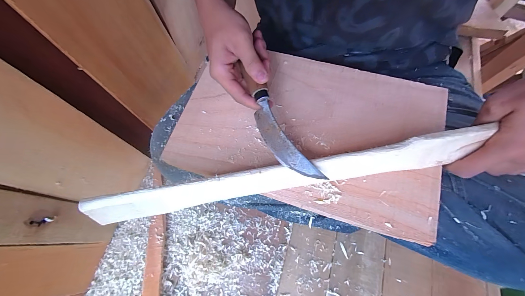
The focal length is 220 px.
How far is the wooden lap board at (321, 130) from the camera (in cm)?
29.0
